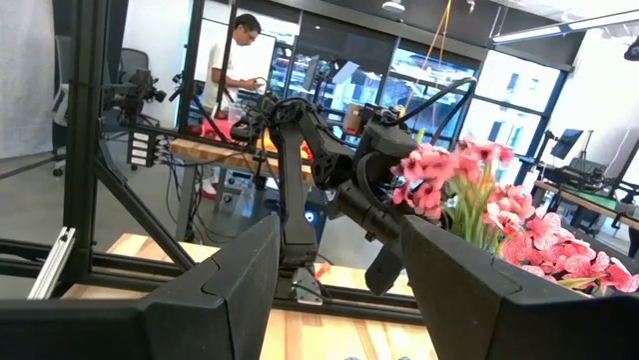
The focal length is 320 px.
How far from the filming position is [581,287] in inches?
9.32

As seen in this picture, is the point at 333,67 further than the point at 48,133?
Yes

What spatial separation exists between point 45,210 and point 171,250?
93.43 inches

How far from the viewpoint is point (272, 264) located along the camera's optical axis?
92 mm

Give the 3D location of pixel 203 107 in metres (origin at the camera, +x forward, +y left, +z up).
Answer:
(1.784, 0.632, 0.381)

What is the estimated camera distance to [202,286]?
2.41 inches

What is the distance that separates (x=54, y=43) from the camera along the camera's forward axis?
2863 mm

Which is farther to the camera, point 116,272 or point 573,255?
point 116,272

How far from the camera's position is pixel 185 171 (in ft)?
5.334

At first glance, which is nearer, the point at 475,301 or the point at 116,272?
the point at 475,301

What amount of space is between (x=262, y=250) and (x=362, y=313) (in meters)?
0.641

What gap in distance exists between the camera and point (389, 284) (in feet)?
1.076

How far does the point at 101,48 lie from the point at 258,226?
52.7 centimetres

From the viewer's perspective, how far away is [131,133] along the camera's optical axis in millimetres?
1621

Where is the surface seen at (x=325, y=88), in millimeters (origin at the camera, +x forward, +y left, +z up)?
(4534, -115, 1230)

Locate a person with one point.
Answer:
(217,62)

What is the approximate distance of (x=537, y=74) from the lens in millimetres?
4704

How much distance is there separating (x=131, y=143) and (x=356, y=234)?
2.045m
